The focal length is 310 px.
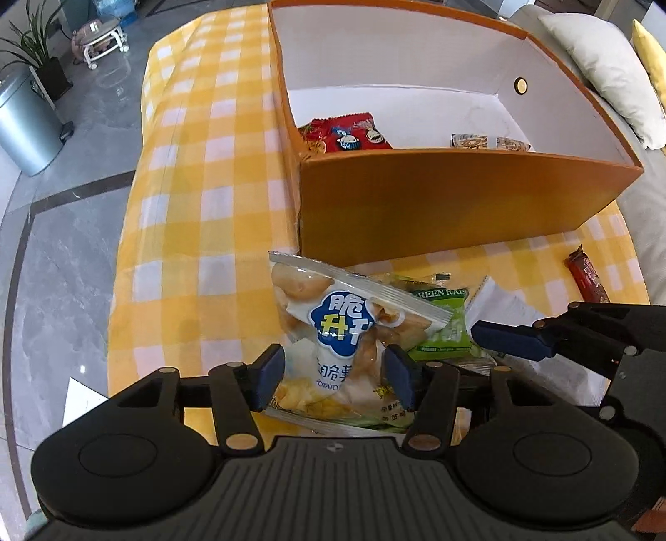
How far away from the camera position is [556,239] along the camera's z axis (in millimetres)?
249

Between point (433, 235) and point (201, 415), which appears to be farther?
point (433, 235)

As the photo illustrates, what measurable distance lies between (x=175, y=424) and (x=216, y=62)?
1.356ft

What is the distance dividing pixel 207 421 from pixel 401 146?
10.76 inches

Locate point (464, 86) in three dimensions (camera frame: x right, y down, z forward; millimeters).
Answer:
(161, -237, 307)

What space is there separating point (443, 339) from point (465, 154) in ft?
0.329

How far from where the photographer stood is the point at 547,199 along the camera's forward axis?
0.578 feet

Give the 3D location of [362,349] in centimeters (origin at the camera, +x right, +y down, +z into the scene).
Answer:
(1.3, 3.3, 14.3)

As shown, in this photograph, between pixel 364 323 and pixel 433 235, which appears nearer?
pixel 364 323

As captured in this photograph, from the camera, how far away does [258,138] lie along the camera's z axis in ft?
0.848

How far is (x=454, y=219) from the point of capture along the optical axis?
0.183 metres

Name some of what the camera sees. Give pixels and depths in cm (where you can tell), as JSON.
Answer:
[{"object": "orange box", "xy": [458, 207], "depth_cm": 16.7}, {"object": "metal bin", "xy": [21, 124]}, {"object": "cushion", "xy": [603, 70]}, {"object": "yellow checked cloth", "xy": [200, 232], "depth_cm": 22.0}, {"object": "potato chip bag", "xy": [341, 328], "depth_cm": 13.8}, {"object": "red packet", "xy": [349, 133], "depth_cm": 23.2}]

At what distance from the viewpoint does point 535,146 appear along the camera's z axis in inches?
11.33

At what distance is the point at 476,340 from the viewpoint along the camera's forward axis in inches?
6.79

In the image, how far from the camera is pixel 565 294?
0.229 metres

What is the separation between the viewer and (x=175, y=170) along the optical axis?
23.8 centimetres

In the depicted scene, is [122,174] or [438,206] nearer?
[438,206]

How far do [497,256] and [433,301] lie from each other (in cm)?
10.4
